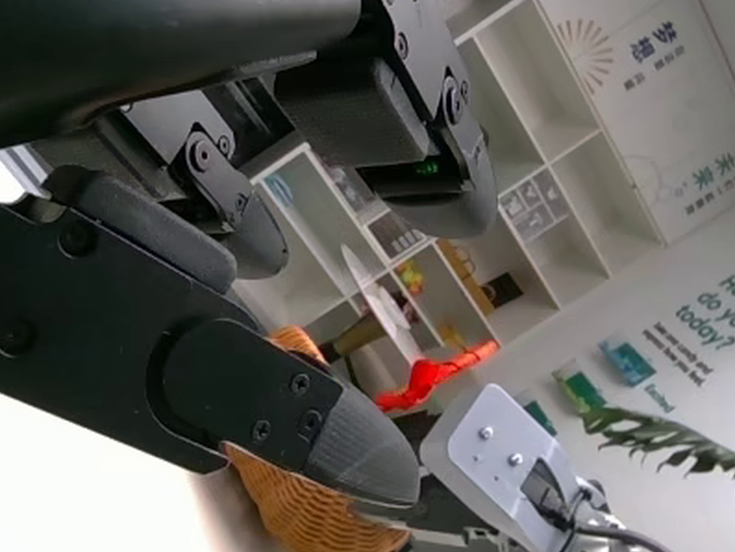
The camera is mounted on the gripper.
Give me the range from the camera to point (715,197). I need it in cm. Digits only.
392.1
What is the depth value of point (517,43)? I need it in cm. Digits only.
377.4
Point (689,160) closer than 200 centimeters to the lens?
Nope.
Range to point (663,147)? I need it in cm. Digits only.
379.1
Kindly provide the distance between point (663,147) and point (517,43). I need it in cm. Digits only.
92.7
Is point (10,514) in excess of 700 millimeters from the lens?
Nope.
